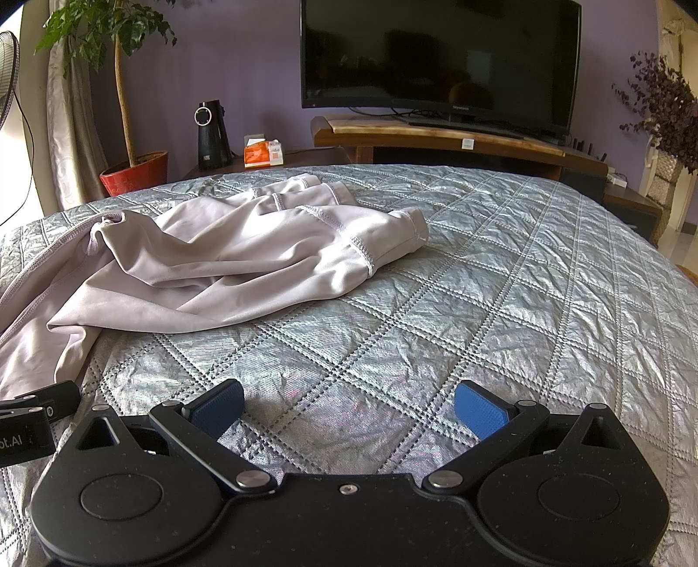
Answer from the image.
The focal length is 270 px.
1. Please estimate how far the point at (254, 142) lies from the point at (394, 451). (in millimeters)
approximately 906 mm
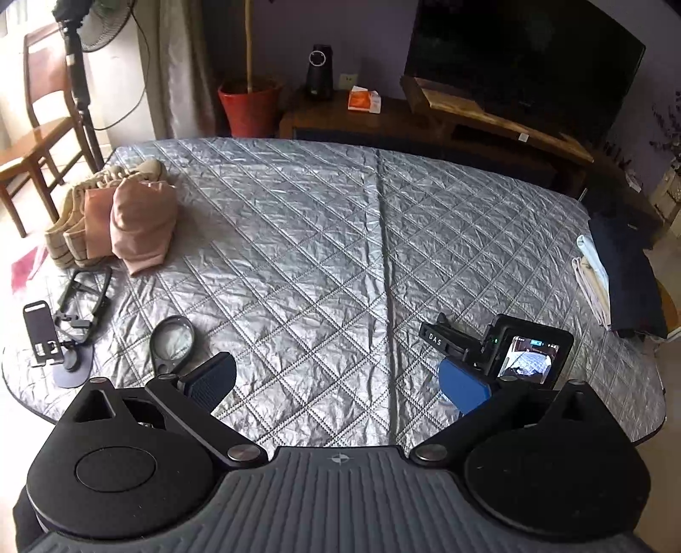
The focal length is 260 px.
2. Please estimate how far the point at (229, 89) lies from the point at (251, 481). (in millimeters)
approximately 1135 mm
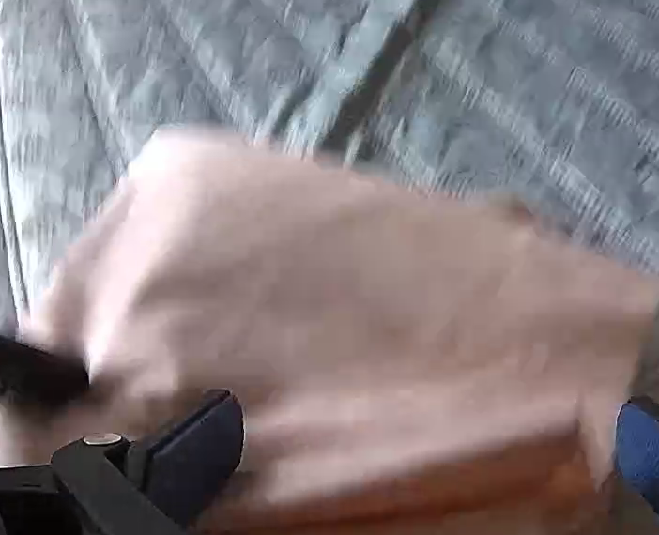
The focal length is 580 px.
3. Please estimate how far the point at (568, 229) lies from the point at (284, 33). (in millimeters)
approximately 178 mm
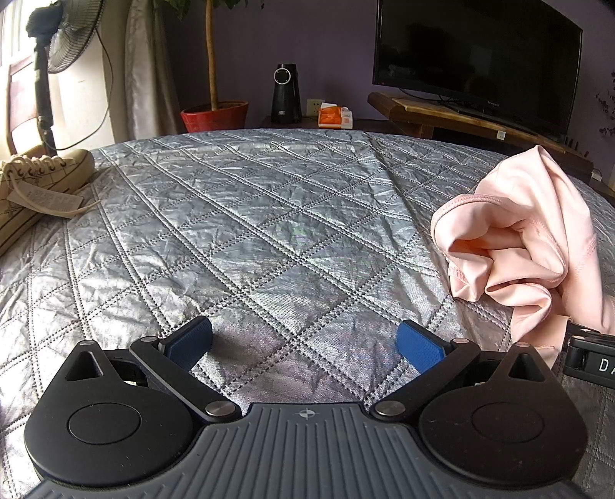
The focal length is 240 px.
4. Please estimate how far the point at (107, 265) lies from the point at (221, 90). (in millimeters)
approximately 998 mm
